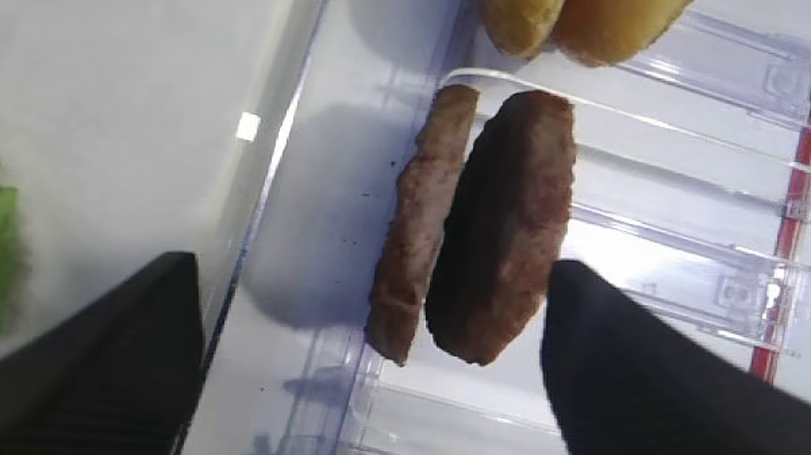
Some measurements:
Query: Going by the picture, should the red strip @ [764, 361] be shifted left or right to make it more off-centre?
Result: right
Query: Suppose a half-photo thumbnail must exclude the red strip @ [764, 361]. Which half, left or right, should it show?
Result: left
